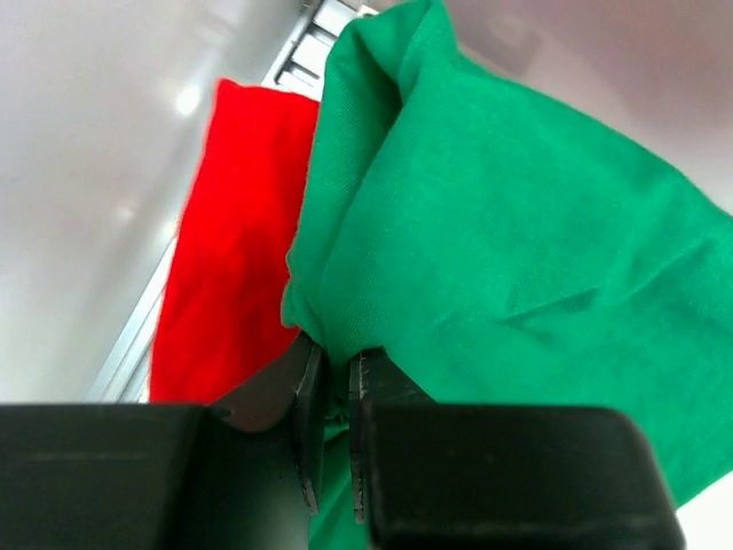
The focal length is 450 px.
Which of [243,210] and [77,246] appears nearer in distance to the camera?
[243,210]

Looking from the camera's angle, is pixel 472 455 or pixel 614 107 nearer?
pixel 472 455

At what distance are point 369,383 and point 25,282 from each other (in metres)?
0.27

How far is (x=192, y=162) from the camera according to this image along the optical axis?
316 mm

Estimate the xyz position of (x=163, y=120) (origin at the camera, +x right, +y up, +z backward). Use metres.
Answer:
(-0.127, 0.103, -0.290)

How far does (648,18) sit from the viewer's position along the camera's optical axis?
29.0 cm

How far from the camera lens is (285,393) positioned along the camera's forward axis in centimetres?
8.5

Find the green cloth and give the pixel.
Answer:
[515,253]

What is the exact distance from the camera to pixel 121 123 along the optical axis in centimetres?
27.2

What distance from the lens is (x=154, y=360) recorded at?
0.18 metres

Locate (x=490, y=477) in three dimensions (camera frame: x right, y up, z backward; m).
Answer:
(0.009, -0.014, -0.031)

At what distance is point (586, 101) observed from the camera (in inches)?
11.68

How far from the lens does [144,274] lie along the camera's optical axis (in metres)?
0.32

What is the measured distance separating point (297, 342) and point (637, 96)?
0.30 metres

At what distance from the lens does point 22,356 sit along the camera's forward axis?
28.2cm

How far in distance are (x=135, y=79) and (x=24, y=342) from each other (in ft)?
0.58

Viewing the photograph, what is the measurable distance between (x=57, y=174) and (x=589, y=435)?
0.30 meters

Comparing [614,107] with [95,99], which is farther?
[614,107]

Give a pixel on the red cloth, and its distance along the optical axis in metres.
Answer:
[230, 229], 0.179 metres
